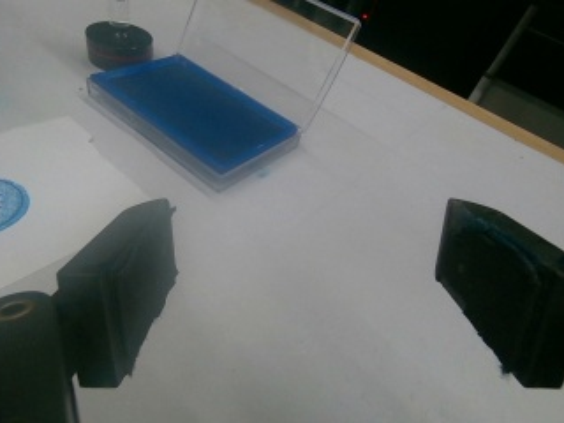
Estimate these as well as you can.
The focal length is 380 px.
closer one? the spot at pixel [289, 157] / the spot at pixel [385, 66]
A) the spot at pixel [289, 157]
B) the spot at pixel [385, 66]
A) the spot at pixel [289, 157]
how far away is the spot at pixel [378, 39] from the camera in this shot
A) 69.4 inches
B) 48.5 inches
A) 69.4 inches
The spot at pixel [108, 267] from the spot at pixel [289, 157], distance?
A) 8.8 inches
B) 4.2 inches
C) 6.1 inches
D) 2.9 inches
A) 8.8 inches
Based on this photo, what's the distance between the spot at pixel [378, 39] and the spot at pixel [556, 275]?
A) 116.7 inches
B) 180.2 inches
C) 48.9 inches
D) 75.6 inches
D) 75.6 inches
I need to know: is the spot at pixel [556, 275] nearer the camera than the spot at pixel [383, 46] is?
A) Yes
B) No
A) Yes
